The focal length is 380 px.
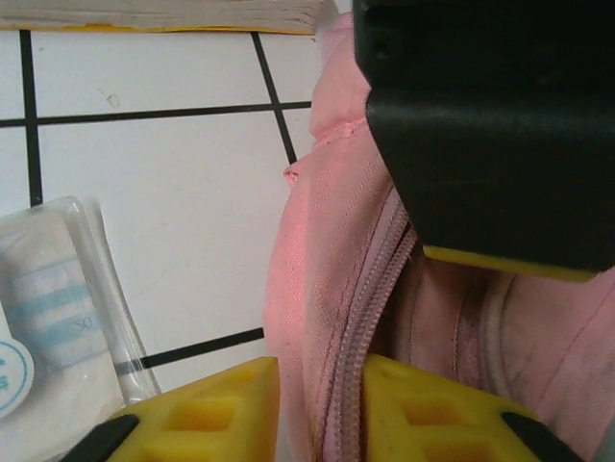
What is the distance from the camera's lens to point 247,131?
17.0cm

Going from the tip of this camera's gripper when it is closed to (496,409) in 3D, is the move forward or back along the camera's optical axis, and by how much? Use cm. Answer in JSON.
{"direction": "back", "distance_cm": 2.9}

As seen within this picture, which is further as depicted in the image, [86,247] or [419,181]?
[86,247]

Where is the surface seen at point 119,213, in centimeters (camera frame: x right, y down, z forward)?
(-7.1, -0.8, 14.2)

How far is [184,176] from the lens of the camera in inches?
6.07

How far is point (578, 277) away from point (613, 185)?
0.033 m

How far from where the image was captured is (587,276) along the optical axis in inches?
3.07

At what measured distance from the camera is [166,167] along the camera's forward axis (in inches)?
6.04

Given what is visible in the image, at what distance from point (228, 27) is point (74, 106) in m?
0.081

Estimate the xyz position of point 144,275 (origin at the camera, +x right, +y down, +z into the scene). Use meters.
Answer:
(-0.059, 0.015, 0.136)

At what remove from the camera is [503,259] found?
3.26 inches

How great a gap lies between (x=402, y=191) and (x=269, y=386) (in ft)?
0.162

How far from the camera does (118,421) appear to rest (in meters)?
0.063

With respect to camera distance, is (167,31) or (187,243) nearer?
(187,243)

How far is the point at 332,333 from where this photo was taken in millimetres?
88

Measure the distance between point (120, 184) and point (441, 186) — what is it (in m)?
0.124

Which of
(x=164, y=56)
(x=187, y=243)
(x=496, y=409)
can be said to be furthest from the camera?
(x=164, y=56)

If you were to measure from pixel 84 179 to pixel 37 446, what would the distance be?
89mm

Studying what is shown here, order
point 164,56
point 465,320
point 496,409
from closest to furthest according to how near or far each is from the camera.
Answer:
point 496,409
point 465,320
point 164,56

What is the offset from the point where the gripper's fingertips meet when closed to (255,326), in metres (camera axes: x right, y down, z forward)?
(-0.021, -0.001, 0.047)

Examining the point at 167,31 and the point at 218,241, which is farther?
the point at 167,31

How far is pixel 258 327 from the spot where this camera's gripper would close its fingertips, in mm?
51

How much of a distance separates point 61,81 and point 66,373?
0.117m

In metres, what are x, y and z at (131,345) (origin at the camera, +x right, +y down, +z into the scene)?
(-0.059, 0.037, 0.126)

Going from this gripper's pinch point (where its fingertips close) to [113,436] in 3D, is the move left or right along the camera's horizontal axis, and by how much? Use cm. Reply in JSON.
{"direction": "left", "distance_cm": 3.2}

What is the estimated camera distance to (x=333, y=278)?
0.303 ft

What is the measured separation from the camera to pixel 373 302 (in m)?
0.093
